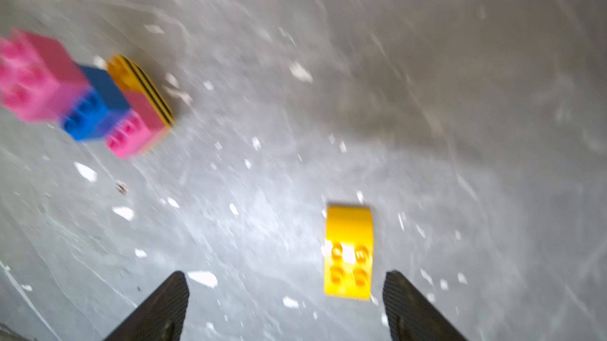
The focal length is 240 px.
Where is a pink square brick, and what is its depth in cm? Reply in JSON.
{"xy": [36, 76], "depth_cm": 12.2}
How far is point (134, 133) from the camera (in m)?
0.158
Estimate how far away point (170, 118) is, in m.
0.191
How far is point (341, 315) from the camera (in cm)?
19.9
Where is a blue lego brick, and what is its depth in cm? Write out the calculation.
Pixel: (101, 110)
Edge pixels: (87, 139), (108, 74)
Span in the image = √((108 - 87)² + (139 - 74)²) = 68 px
True span ≈ 4.0 cm
Depth = focal length × true span / span in the image = 240 × 4.0 / 68 = 14.1 cm
